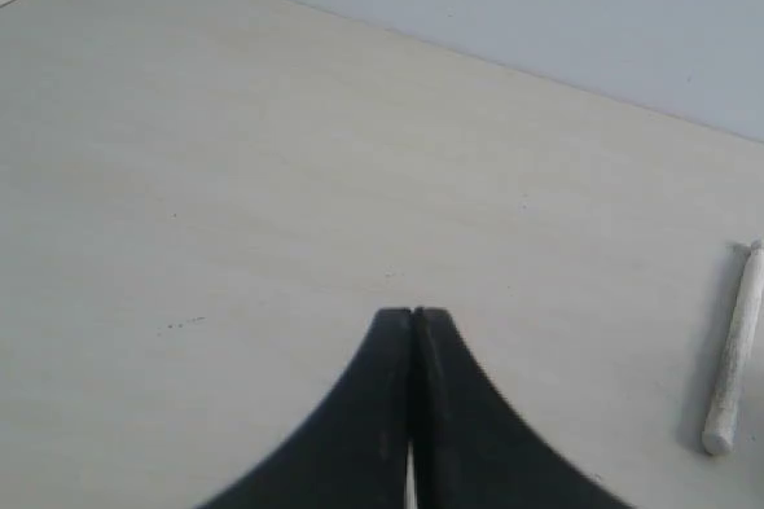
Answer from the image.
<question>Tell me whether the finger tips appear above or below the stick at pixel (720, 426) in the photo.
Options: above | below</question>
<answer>above</answer>
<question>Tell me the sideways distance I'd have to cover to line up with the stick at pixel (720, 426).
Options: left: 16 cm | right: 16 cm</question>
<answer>right: 16 cm</answer>
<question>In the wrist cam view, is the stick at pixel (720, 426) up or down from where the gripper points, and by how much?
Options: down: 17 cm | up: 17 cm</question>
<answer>down: 17 cm</answer>
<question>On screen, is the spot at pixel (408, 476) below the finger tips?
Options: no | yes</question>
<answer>yes</answer>
